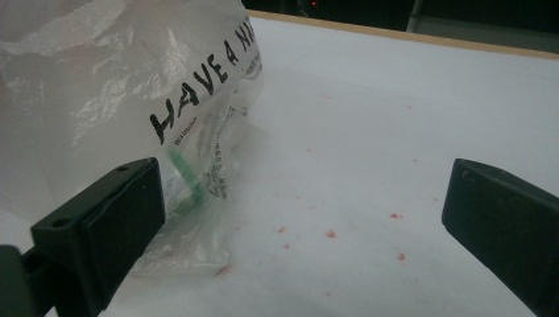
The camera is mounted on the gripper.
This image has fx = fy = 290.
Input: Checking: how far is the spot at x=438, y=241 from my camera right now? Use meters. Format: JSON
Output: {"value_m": 0.144}
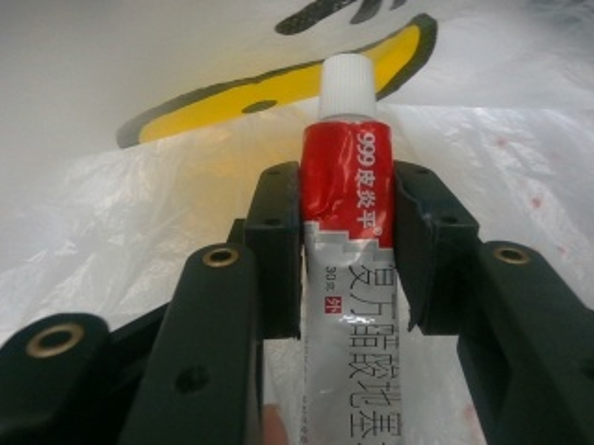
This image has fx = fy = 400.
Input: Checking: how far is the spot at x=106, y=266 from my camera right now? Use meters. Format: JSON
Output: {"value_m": 0.133}
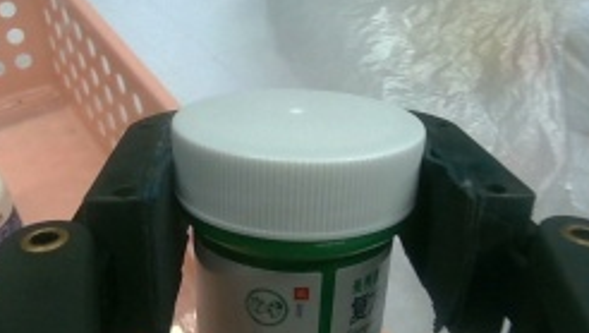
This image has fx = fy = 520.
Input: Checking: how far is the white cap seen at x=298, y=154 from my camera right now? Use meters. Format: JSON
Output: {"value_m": 0.066}
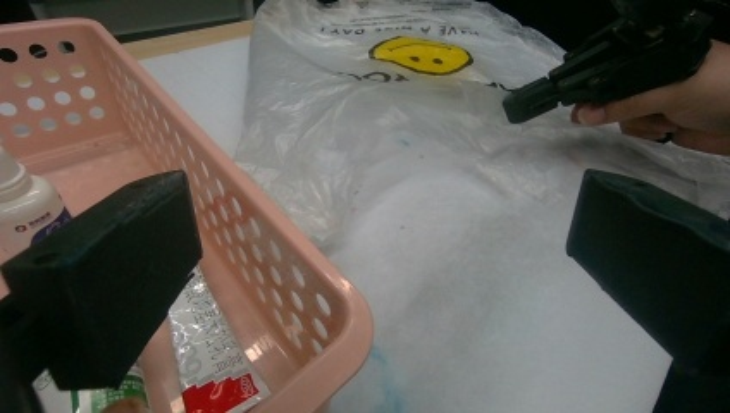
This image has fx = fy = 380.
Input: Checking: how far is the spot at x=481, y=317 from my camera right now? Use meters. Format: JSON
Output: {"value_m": 0.211}
